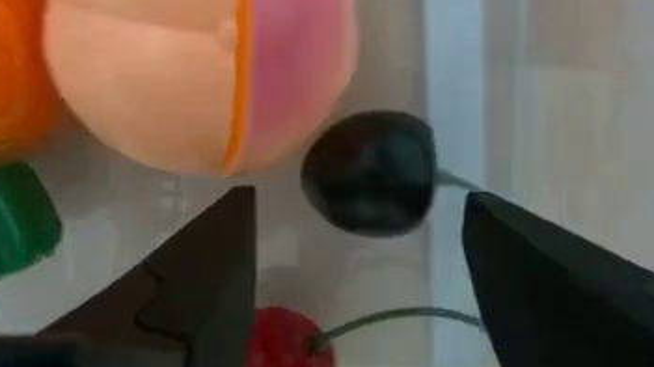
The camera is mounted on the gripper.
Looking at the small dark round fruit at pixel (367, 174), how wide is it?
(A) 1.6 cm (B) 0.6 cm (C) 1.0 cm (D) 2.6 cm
(D)
